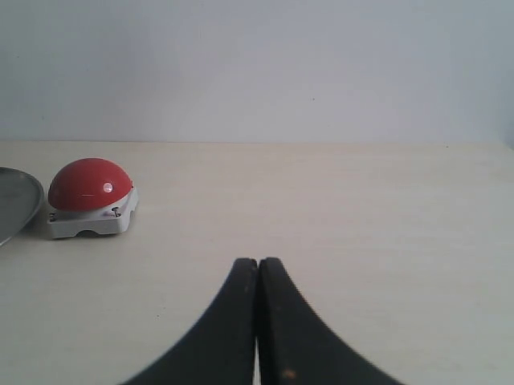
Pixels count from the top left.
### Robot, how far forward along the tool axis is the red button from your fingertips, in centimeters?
32.7 cm.

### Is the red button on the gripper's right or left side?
Left.

